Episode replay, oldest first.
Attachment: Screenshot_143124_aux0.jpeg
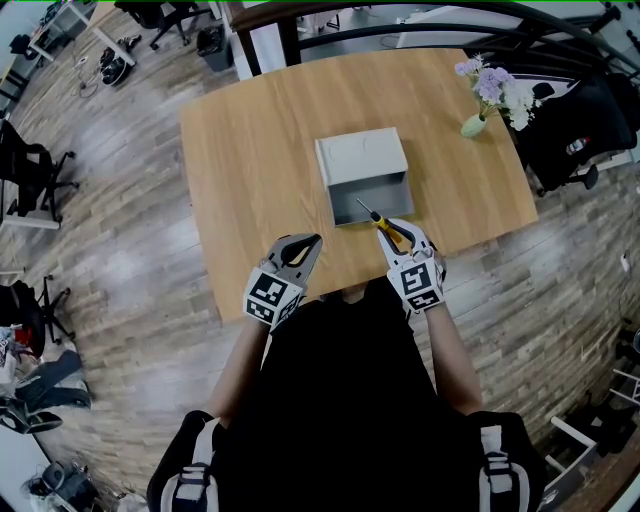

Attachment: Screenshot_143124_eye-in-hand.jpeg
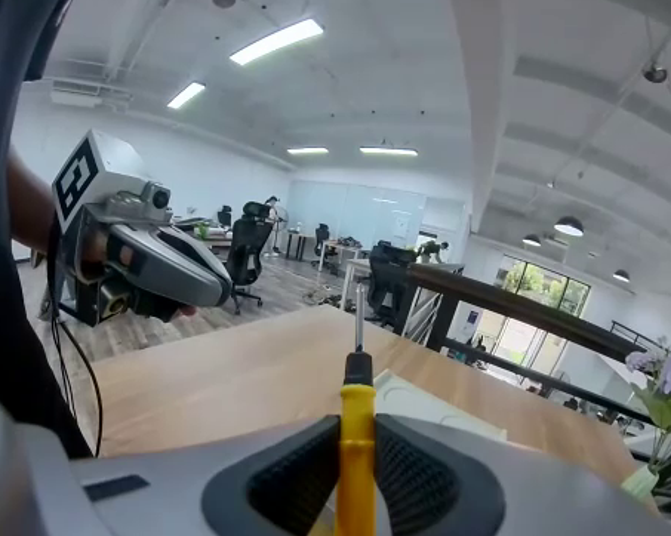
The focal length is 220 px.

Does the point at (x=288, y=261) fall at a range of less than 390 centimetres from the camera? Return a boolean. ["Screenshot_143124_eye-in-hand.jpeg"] False
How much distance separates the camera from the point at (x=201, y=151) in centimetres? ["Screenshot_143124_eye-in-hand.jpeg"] It's roughly 450 centimetres from the lens.
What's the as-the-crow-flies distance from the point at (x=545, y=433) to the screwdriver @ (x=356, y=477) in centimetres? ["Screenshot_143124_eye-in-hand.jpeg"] They're about 62 centimetres apart.
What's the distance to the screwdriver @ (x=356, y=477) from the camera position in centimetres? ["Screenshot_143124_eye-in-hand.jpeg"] Its depth is about 8 centimetres.
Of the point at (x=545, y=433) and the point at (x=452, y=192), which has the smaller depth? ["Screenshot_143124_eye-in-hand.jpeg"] The point at (x=545, y=433) is in front.
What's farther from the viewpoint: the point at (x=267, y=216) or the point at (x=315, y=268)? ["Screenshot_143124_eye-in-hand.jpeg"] The point at (x=315, y=268) is further away.
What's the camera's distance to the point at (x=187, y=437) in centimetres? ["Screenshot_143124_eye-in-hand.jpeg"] I'd say 24 centimetres.
